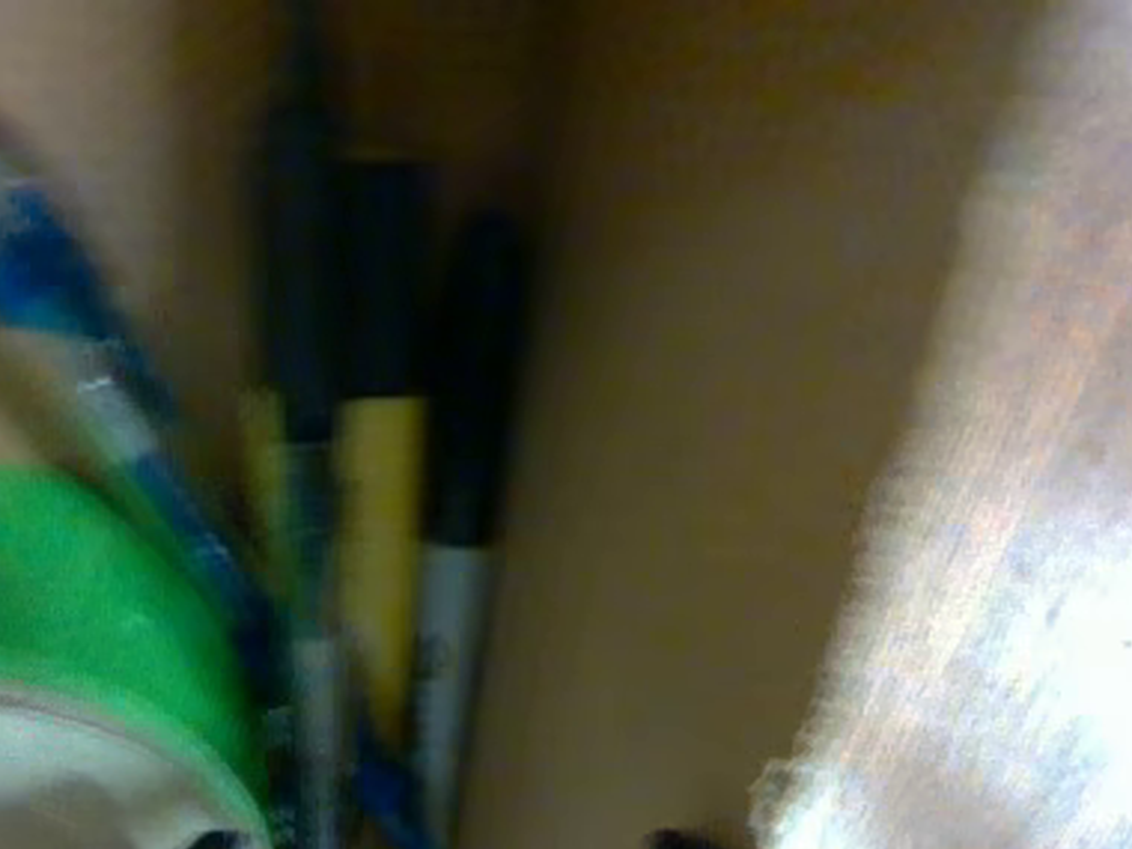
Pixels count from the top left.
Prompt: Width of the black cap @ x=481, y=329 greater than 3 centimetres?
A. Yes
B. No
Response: B. No

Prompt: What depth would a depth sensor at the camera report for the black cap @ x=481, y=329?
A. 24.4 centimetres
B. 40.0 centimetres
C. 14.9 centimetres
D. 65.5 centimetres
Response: C. 14.9 centimetres

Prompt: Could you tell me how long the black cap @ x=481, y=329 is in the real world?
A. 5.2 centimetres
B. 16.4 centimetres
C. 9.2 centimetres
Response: A. 5.2 centimetres

